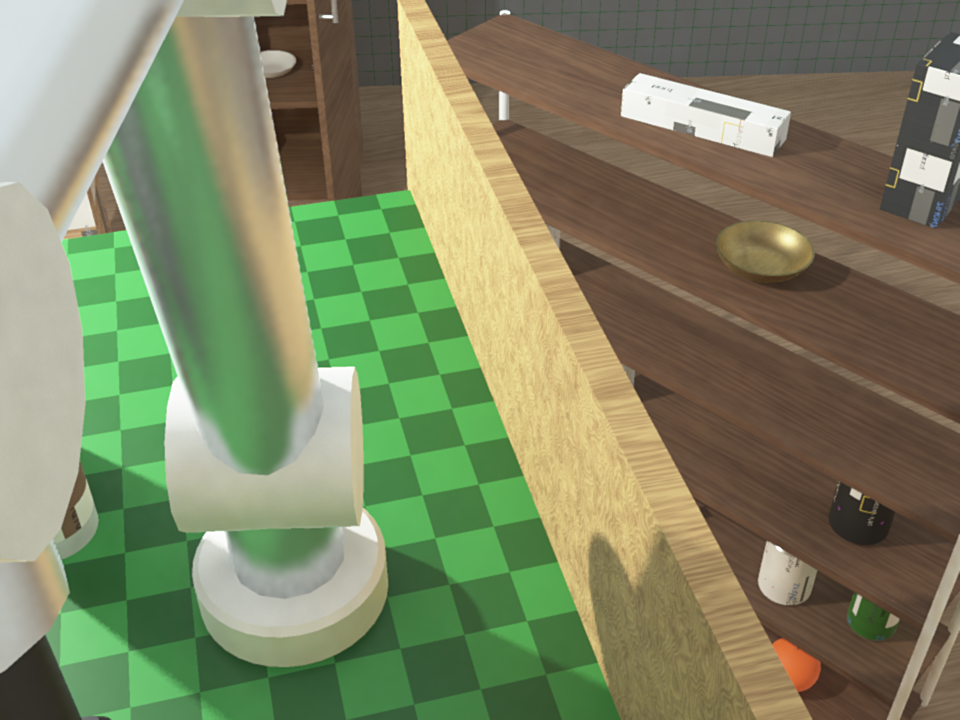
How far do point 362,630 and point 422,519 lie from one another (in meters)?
0.10

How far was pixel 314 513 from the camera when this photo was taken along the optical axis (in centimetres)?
58.7

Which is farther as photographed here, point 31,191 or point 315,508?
point 315,508

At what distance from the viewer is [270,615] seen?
24.97 inches

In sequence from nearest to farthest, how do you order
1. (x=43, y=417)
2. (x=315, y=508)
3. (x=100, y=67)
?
1. (x=43, y=417)
2. (x=100, y=67)
3. (x=315, y=508)

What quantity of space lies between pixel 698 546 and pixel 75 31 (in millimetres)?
324

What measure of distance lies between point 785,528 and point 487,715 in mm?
984

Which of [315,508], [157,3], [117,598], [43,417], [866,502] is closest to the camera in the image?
[43,417]

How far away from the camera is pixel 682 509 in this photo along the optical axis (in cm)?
51.0

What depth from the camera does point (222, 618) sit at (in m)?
0.64

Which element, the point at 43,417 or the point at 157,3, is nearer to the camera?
the point at 43,417

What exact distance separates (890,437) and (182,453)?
107.2 centimetres

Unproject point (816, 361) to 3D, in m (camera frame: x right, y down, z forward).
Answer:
(0.662, 0.003, 2.294)

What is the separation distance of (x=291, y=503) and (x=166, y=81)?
0.26 meters

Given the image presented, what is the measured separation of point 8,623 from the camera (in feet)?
0.88

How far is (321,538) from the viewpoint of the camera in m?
0.63

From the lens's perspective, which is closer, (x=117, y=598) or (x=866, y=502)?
(x=117, y=598)

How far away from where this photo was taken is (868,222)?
1.21 metres

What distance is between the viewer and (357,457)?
24.14 inches

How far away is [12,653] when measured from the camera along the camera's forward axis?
0.27m

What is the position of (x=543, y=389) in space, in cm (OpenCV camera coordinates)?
(3.6, 1.7, 66.9)

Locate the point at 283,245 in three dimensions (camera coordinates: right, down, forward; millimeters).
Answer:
(-79, -46, 471)

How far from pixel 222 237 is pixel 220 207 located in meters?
0.01
